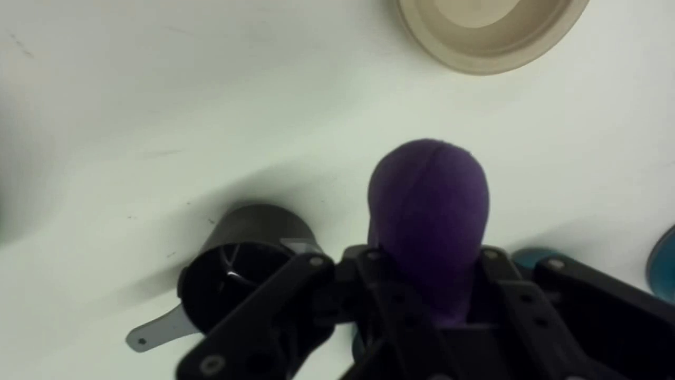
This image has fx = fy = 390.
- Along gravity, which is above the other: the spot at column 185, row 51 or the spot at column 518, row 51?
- The spot at column 518, row 51.
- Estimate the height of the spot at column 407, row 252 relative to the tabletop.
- 24.3 cm.
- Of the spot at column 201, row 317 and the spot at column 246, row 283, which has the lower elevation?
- The spot at column 246, row 283.
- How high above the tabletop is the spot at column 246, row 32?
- 0.0 cm.
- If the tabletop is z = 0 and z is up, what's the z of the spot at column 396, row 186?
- 22.9 cm.
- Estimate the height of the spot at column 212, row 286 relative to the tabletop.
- 6.0 cm.
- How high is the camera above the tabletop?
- 35.1 cm.
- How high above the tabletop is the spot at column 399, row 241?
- 24.0 cm.
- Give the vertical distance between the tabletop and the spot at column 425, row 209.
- 23.9 cm.
